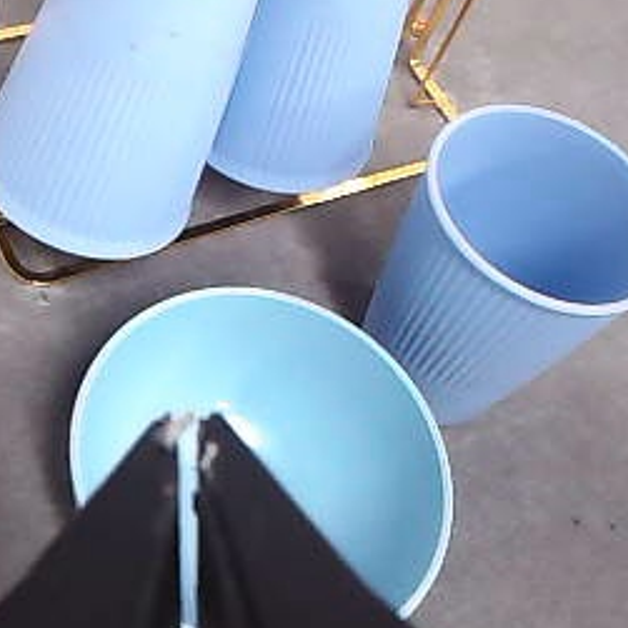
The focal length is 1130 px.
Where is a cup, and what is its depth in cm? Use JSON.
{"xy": [534, 236], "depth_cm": 42.4}
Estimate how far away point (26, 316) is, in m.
0.427
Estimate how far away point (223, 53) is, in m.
0.356
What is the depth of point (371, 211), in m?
0.497
